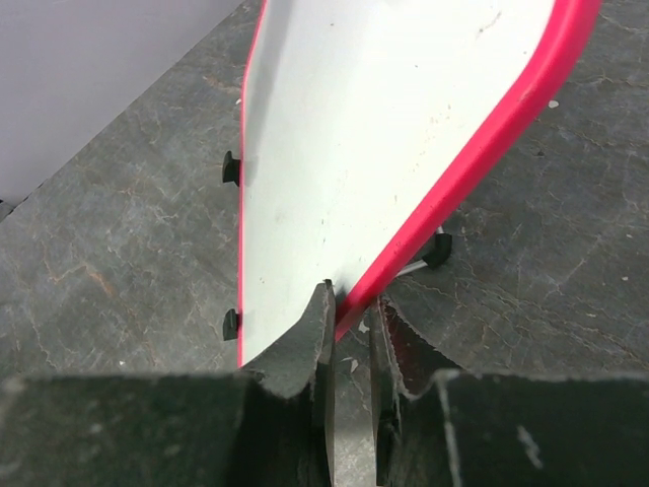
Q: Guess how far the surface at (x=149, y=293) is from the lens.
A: Its depth is about 0.411 m.
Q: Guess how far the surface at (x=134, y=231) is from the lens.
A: Its depth is about 0.469 m.
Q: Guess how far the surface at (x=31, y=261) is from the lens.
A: Its depth is about 0.546 m.
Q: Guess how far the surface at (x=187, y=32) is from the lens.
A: Its depth is about 0.668 m.
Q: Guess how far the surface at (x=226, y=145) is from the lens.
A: Its depth is about 0.461 m.
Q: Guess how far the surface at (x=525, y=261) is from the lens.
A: Its depth is about 0.254 m.
